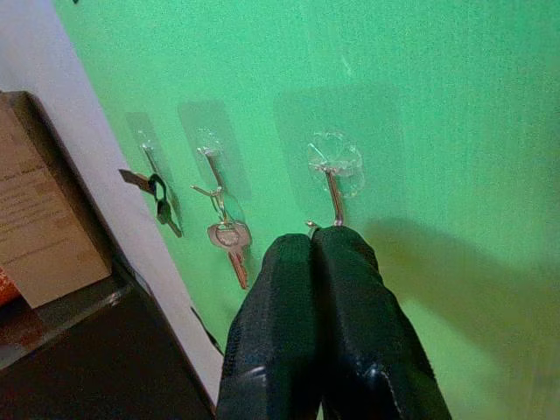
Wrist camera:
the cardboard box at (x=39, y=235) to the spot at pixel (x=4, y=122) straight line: 0.22 metres
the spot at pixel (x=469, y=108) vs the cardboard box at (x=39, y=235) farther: the cardboard box at (x=39, y=235)
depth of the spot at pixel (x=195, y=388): 0.81 metres
